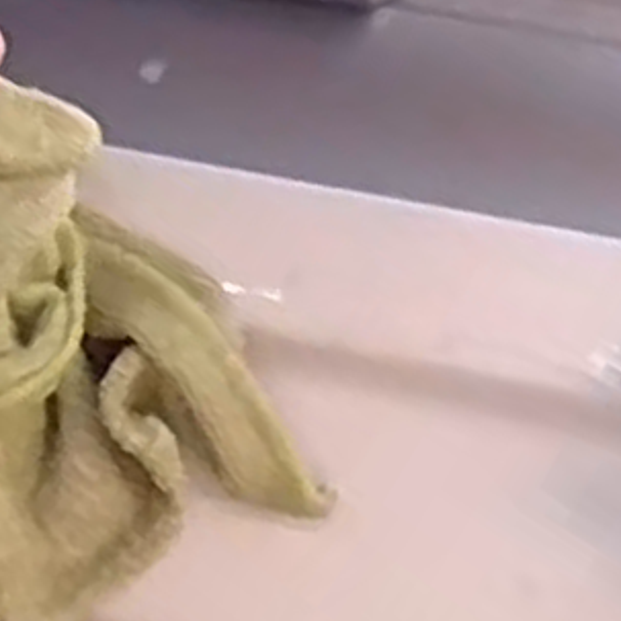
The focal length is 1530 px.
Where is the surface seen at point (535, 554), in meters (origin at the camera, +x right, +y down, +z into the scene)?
(0.046, 0.049, 0.317)

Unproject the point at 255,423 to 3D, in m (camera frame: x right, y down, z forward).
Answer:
(-0.011, 0.023, 0.316)

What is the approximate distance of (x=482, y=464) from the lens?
0.319 metres

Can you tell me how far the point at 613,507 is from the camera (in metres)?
0.310

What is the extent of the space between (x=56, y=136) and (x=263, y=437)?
2.94 inches

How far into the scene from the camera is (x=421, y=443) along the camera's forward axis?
322 mm

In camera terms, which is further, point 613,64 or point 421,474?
point 613,64

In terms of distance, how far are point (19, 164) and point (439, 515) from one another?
11.2 cm

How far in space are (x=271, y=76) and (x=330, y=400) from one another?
0.164 m

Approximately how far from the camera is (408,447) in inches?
12.71

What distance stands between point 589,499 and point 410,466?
0.122ft

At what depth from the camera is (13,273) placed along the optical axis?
0.301 metres

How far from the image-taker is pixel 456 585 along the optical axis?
0.324m

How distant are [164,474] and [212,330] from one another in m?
0.031

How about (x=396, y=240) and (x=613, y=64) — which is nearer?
(x=396, y=240)

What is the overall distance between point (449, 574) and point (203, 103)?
0.186m

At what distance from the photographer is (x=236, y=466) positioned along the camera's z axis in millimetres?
318

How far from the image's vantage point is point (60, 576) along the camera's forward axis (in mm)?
334

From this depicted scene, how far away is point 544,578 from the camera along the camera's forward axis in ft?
1.040

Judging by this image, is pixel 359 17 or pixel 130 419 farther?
pixel 359 17

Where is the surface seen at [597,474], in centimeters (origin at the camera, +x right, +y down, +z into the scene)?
(5.7, 3.3, 31.0)
